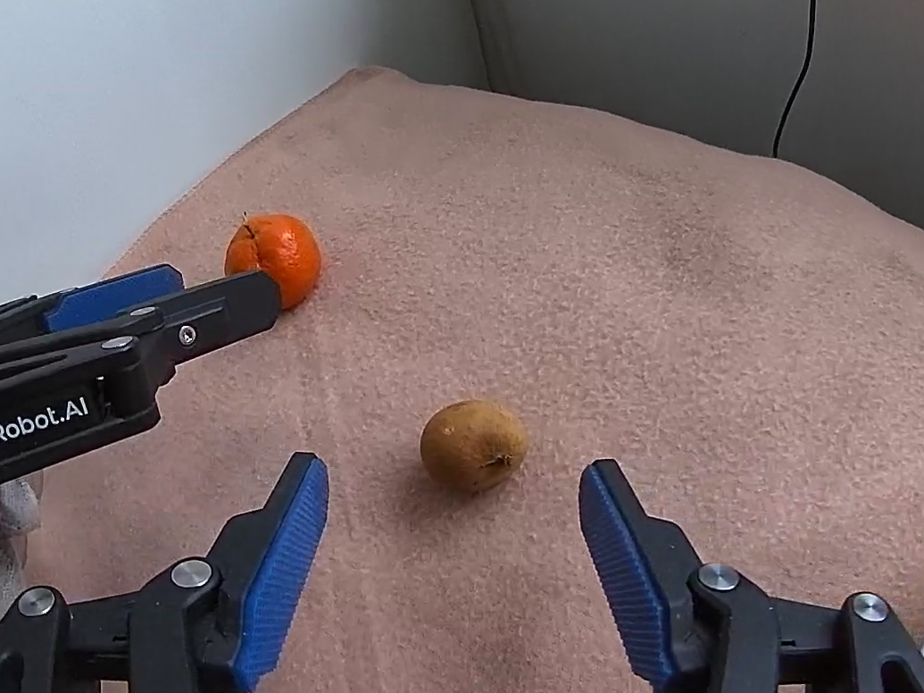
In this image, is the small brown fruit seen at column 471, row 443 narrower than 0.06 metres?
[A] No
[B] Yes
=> B
